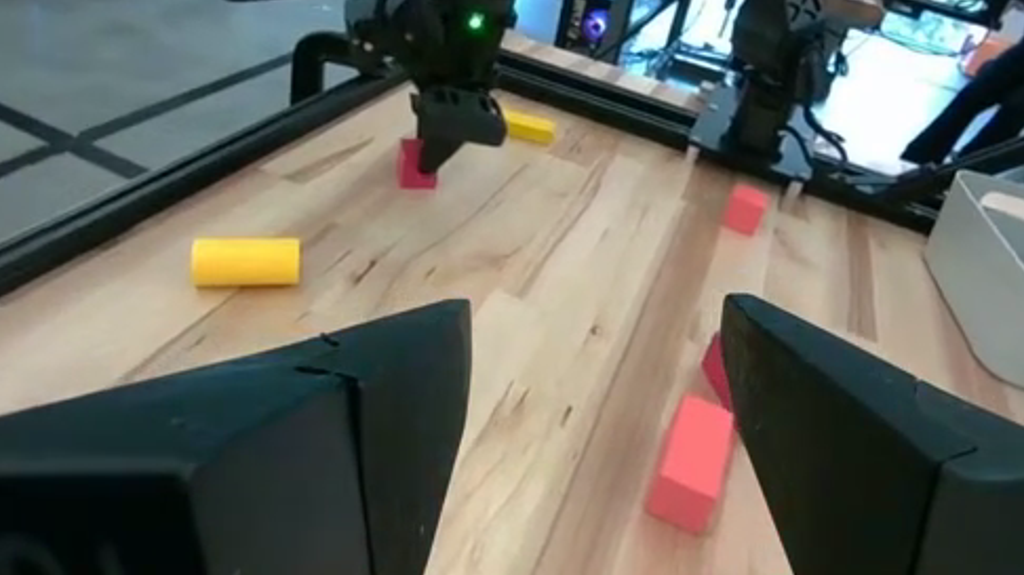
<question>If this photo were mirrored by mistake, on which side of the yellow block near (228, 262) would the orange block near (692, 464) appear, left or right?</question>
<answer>Left</answer>
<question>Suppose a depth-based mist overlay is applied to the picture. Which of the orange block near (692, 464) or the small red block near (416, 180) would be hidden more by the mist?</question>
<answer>The small red block</answer>
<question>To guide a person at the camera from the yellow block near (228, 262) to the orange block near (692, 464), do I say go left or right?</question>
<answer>Right</answer>
